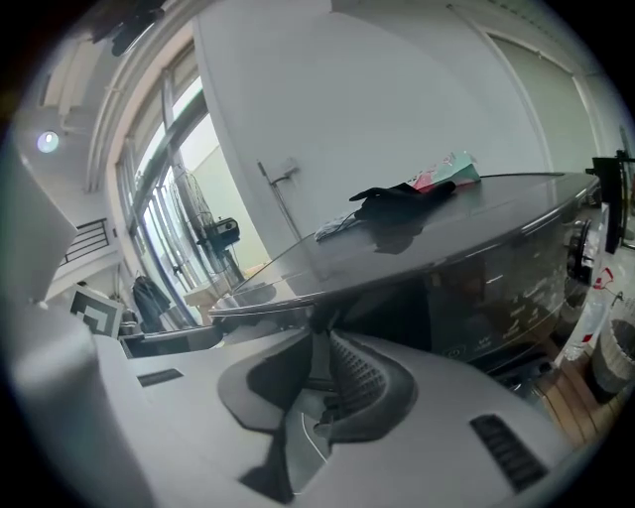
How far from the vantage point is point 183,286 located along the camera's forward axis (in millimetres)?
1992

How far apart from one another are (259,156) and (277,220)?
1.414ft

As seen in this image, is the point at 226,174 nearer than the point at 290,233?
No

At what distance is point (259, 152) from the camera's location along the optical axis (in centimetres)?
79.0

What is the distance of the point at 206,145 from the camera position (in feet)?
3.93

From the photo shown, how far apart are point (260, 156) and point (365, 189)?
671mm

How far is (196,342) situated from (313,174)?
87.0cm

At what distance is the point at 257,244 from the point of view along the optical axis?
140.4 cm

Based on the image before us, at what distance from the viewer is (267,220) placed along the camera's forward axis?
36.16 inches

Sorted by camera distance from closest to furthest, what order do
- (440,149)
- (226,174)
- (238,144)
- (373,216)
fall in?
(373,216) < (440,149) < (238,144) < (226,174)

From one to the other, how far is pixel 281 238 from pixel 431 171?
0.84m

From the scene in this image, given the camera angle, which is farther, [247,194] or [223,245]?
[247,194]

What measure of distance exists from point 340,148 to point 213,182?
138.9 cm

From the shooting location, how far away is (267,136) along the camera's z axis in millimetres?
750

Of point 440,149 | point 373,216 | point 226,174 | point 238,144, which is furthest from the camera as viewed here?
point 226,174

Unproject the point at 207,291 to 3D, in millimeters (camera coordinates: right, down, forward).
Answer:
(-880, 279, 1007)

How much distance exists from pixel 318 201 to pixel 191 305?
1479mm

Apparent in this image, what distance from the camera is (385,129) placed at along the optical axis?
0.64 meters

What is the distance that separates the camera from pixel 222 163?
122.2 centimetres

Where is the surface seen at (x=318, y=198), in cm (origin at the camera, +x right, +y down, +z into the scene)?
(-0.2, -32.5, 82.3)

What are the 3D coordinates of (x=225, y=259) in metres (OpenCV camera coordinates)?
(-0.552, 0.021, 0.800)

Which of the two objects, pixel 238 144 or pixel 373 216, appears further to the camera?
pixel 238 144

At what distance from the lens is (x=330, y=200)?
0.81 m
